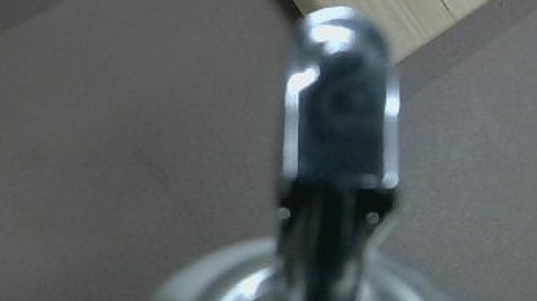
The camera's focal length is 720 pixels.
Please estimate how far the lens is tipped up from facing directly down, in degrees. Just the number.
22

